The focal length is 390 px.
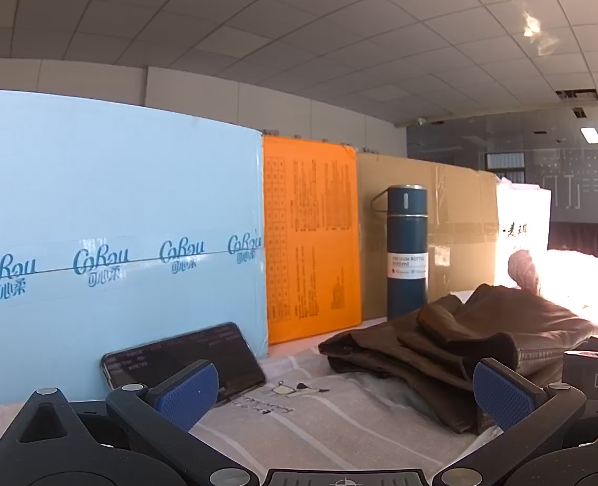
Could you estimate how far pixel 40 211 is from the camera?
249 mm

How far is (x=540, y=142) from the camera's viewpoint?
5.018 m

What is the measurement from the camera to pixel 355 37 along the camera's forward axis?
3234 millimetres

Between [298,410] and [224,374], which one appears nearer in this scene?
[298,410]

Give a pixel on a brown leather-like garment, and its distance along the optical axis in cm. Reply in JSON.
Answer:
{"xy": [457, 342], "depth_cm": 32.0}

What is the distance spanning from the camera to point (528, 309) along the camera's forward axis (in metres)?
0.384

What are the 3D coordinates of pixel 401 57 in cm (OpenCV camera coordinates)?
(98.0, -188.7, 358.6)

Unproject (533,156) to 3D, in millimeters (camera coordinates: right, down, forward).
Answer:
(3501, -1376, 5140)

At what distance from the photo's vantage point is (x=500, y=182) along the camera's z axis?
32.59 inches

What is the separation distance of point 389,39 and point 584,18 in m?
1.764

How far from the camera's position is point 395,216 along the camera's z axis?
1.877 feet

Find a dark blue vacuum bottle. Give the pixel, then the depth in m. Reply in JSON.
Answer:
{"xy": [407, 252], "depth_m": 0.569}

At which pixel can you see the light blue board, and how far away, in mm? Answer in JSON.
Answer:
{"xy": [82, 241], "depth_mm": 278}

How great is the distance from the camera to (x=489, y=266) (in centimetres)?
78.8

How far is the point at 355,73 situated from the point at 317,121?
3.531 feet

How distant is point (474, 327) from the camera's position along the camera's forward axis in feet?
1.286

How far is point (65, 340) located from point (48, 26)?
3.428 m

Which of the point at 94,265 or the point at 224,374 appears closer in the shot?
the point at 94,265

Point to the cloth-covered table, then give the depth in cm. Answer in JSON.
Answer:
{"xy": [346, 411], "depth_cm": 28.7}

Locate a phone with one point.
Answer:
[182,363]

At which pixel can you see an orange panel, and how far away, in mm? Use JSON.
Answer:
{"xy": [312, 236], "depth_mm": 552}

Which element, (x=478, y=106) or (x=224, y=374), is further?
(x=478, y=106)

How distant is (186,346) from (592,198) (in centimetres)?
601.7
